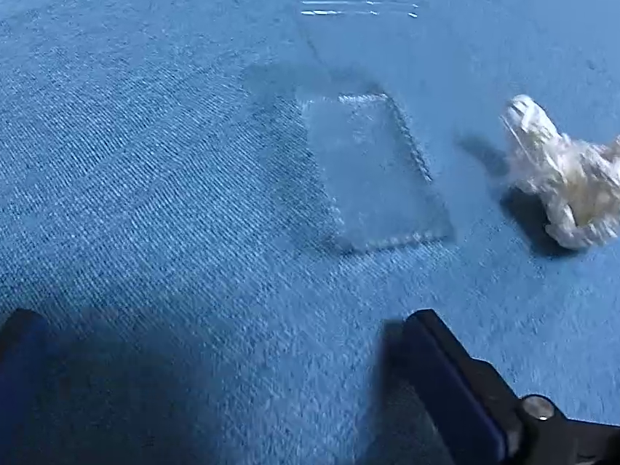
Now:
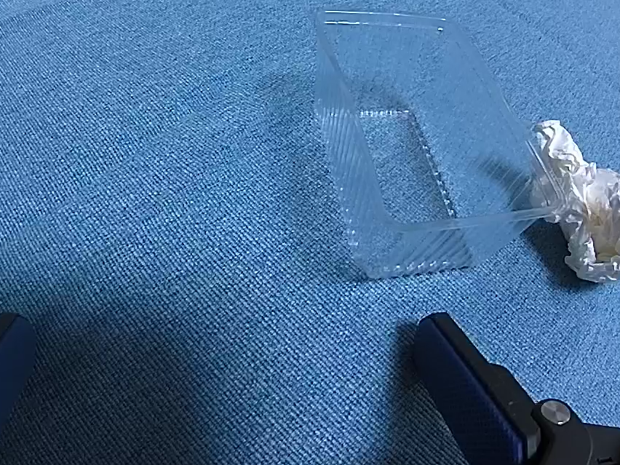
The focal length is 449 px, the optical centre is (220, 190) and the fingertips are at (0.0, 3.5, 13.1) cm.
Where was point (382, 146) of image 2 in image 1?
[362, 128]
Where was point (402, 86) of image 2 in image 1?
[379, 71]
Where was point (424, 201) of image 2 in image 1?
[405, 177]
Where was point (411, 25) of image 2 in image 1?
[386, 13]
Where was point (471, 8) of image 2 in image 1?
out of view
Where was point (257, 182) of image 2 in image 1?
[244, 167]
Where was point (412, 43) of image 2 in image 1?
[387, 29]
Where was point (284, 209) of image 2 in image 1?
[271, 191]
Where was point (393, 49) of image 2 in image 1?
[369, 36]
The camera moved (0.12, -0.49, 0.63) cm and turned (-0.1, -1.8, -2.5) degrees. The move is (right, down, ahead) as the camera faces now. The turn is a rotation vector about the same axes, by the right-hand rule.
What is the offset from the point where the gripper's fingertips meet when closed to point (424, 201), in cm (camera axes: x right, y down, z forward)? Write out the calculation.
Match in image 1: (405, 177)
Lens distortion: significant, but it mostly cancels in the depth
With the camera's turn undone = (405, 177) rotated by (0.1, 1.8, 2.5) degrees = (422, 185)
Parallax in y = 185 - 201 = -16 px
Pixels from centre = 185 - 190 = -5 px
Depth = (focal length · move down - pixels from centre · move ahead) / parallax = (449 · (-0.49) - (-5) · 0.63) / (-16) = (-220.01 - (-3.15)) / (-16) = -216.86 / (-16) = 13.6 cm
Right of the camera ≈ 6.7 cm
Down from the camera ≈ 0.3 cm
From the fingertips = (right, down, depth) - fingertips = (6.7, 0.3, 13.6) - (0.0, 3.5, 13.1) = (6.7, -3.2, 0.5) cm
Between the fingers? no
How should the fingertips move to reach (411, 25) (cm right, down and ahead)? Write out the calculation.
Match in image 1: (386, 13)
Lens distortion: too large to triangulate
Estimated depth ≈ 13.7 cm
Right of the camera ≈ 6.6 cm
Down from the camera ≈ -5.7 cm
From the fingertips = (right, down, depth) - fingertips = (6.6, -5.7, 13.7) - (0.0, 3.5, 13.1) = (6.6, -9.2, 0.6) cm
Between the fingers? no
